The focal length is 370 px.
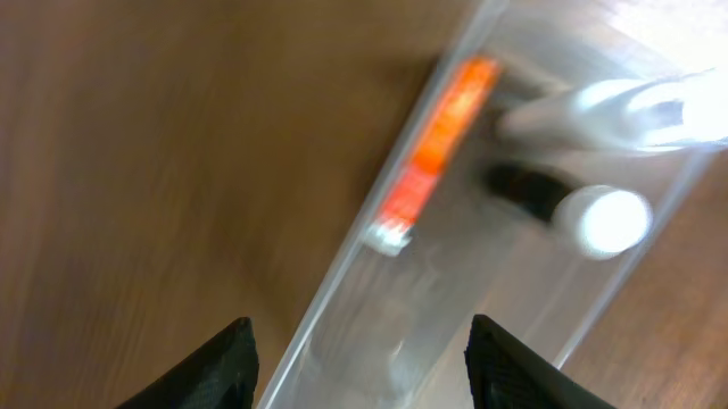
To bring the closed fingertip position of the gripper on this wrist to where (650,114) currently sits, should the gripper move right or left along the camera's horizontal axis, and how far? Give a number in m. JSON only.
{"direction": "right", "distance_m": 0.128}

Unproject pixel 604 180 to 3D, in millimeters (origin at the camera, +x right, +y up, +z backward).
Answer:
(183, 19, -281)

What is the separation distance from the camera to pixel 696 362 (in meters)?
0.303

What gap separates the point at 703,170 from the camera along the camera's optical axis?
27.7 centimetres

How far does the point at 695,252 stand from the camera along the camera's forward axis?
28.8cm

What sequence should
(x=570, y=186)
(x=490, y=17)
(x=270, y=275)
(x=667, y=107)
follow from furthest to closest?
1. (x=270, y=275)
2. (x=490, y=17)
3. (x=570, y=186)
4. (x=667, y=107)

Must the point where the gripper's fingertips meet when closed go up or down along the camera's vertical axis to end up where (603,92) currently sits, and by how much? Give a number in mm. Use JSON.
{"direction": "up", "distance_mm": 88}

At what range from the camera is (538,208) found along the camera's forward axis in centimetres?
21.3

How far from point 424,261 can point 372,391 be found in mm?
124

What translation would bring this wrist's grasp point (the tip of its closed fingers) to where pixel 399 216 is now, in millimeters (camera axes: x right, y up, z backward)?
(25, 26, -164)

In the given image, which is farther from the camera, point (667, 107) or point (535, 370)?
point (667, 107)

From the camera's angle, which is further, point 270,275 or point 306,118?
point 270,275

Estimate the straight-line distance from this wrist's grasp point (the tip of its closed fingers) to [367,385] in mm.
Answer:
251

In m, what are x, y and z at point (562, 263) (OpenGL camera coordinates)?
(0.156, -0.046, -0.292)

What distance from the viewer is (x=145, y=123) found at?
0.932 ft

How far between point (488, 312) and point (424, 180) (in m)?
0.129

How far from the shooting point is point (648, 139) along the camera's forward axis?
0.169 meters

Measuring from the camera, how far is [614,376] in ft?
1.008

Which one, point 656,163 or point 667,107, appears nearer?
point 667,107

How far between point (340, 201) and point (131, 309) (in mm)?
202

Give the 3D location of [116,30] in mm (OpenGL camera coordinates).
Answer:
(-186, 131, -273)

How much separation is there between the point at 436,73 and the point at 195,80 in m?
0.181

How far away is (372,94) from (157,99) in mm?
164

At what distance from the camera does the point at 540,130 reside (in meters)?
0.228

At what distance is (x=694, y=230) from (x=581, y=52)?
165 millimetres

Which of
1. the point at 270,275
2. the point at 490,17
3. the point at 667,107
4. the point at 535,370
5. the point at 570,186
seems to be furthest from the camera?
the point at 270,275

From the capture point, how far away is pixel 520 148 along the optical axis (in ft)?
0.912
